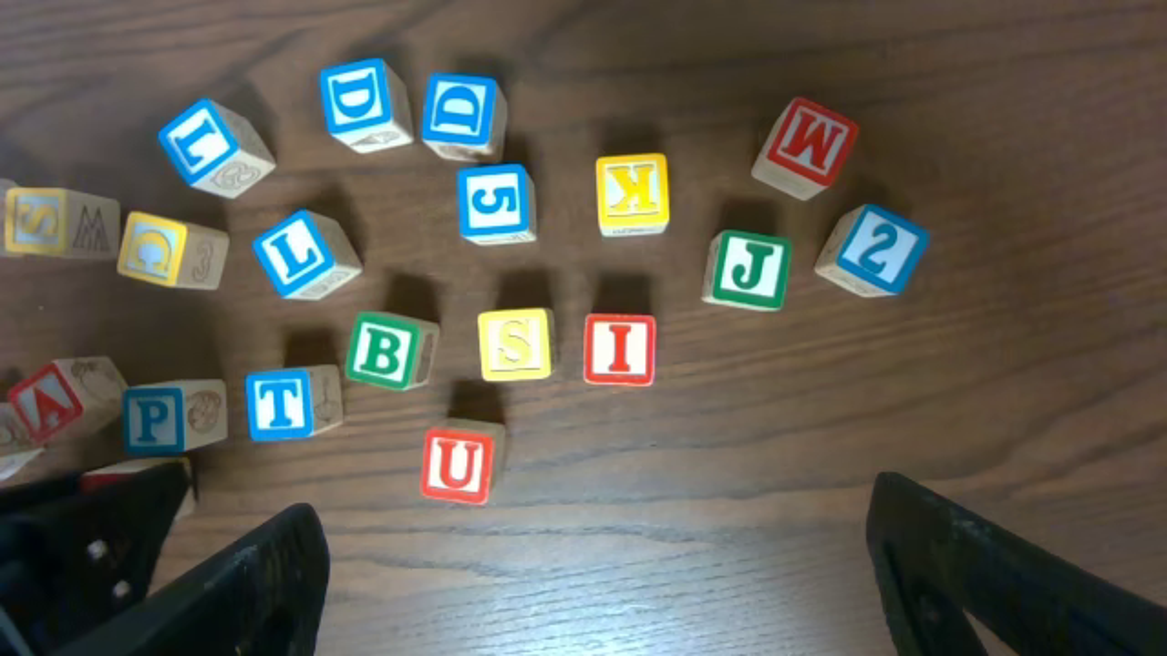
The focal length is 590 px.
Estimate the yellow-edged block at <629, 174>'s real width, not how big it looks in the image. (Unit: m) approximately 0.029 m
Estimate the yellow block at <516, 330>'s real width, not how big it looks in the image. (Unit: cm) approximately 3.1 cm
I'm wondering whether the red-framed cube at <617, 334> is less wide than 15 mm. no
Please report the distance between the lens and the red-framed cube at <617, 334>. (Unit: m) approximately 0.253 m
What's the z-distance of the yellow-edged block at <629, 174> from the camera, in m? approximately 0.253 m
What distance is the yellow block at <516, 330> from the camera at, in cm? approximately 25.7 cm
